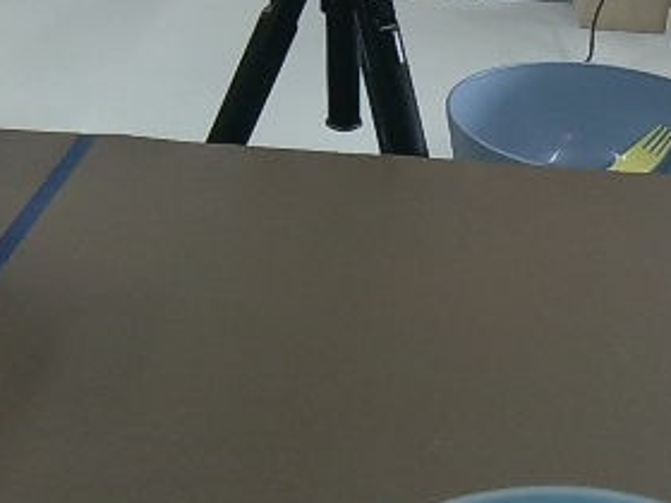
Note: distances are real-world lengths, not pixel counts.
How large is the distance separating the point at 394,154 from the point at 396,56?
0.057 m

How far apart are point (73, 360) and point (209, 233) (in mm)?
114

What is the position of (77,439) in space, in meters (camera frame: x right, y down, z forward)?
(-0.091, 0.067, 0.409)

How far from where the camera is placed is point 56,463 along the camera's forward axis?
1.303ft

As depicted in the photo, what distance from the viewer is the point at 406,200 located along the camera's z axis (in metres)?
0.578

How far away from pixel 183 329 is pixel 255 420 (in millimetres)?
69

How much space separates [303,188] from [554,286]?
0.497 ft

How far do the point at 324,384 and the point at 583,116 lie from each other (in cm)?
41.4

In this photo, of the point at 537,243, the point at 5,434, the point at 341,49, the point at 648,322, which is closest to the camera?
the point at 5,434

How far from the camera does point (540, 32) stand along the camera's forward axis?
3.742 ft

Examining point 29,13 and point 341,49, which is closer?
point 341,49

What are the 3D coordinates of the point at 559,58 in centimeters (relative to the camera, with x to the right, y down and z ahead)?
(21.9, -18.9, 108.4)

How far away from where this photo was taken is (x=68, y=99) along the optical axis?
95.1 centimetres

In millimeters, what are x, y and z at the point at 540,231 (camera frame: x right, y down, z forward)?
(102, -10, 553)

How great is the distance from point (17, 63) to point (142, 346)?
0.625m

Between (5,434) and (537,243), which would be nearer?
(5,434)

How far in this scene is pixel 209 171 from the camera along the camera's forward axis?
0.603m

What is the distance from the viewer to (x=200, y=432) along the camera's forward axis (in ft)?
1.355

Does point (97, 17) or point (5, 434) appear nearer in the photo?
point (5, 434)

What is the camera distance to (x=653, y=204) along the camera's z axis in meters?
0.579

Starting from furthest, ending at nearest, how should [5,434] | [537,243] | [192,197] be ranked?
[192,197]
[537,243]
[5,434]

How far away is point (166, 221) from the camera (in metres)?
0.552

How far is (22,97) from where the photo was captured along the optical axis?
95.3cm
